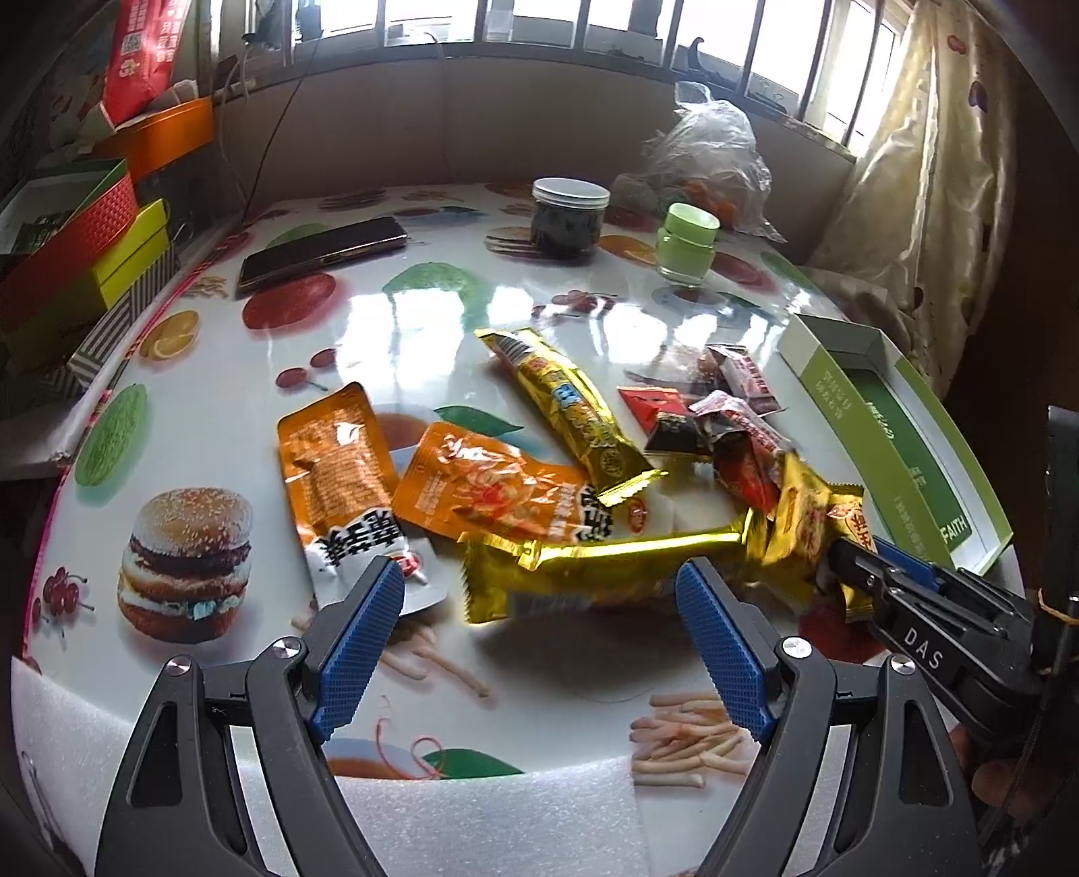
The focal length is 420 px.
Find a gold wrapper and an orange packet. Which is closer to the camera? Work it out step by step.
Gold wrapper: pixel (556, 385), depth ≈ 20.2 cm
Orange packet: pixel (338, 473), depth ≈ 17.0 cm
Depths: 17.0 < 20.2
Closer to the camera: orange packet
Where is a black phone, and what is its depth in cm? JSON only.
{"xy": [297, 257], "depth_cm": 29.7}
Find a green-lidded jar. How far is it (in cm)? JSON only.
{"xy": [687, 233], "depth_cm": 30.6}
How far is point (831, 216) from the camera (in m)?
0.559
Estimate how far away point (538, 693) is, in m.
0.135
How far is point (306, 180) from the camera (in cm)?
42.4
